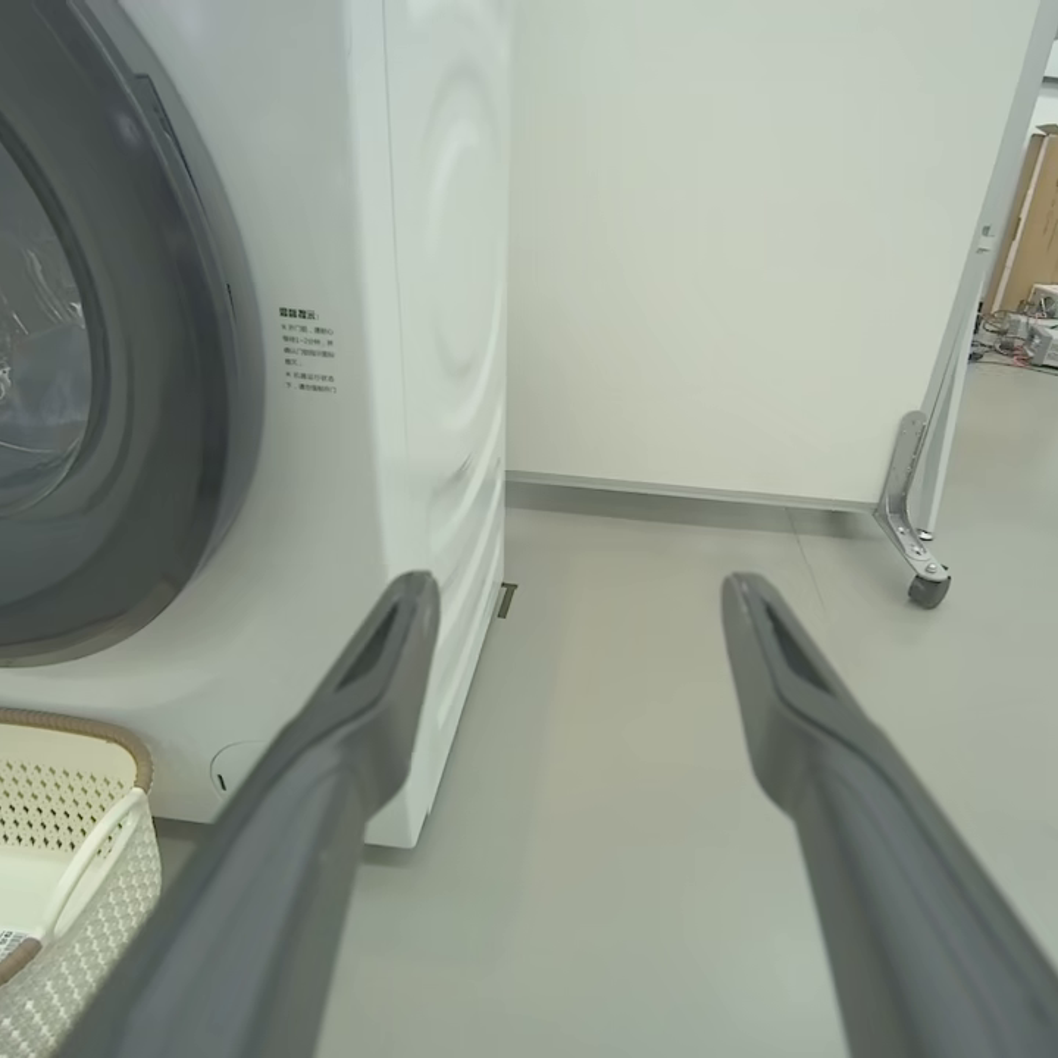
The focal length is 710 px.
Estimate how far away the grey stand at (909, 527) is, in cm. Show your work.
Real size ≈ 26.4 cm
Endpoints: (896, 439), (921, 608)
Apparent size = √((921 − 896)² + (608 − 439)²) = 171 px
Distance = focal length × real size ÷ apparent size = 710 × 26.4 ÷ 171 = 109.6 cm
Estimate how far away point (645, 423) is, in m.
1.099
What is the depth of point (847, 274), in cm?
96.6
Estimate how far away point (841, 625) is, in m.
1.011
